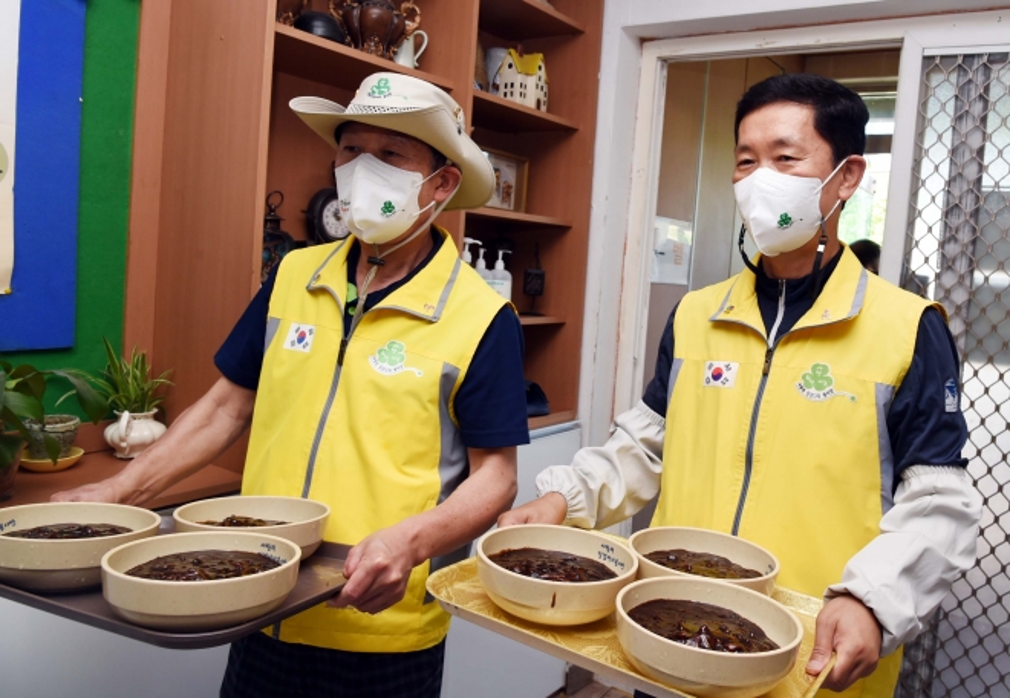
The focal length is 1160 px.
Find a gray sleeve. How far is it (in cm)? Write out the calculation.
Pixel: (915, 551)
Edges: (880, 651), (960, 467)
Apparent size = sqrt((960 - 880)^2 + (651 - 467)^2) = 201 px
True size ≈ 21.2 cm
Depth = focal length * true size / apparent size = 1160 * 21.2 / 201 = 122.3 cm
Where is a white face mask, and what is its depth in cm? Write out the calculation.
Pixel: (781, 208)
Edges: (741, 213), (840, 201)
Apparent size = sqrt((840 - 741)^2 + (213 - 201)^2) = 100 px
True size ≈ 12.2 cm
Depth = focal length * true size / apparent size = 1160 * 12.2 / 100 = 141.5 cm
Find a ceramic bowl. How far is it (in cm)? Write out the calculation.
Pixel: (198, 594)
Edges: (103, 591), (297, 574)
Apparent size = sqrt((297 - 103)^2 + (591 - 574)^2) = 195 px
True size ≈ 18.5 cm
Depth = focal length * true size / apparent size = 1160 * 18.5 / 195 = 110.1 cm
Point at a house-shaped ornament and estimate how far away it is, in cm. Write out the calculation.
Pixel: (522, 80)
Edges: (504, 58), (545, 110)
Apparent size = sqrt((545 - 504)^2 + (110 - 58)^2) = 66 px
True size ≈ 14.5 cm
Depth = focal length * true size / apparent size = 1160 * 14.5 / 66 = 254.8 cm
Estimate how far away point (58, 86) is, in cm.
185.5
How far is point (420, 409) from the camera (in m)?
1.432
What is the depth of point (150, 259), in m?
2.015
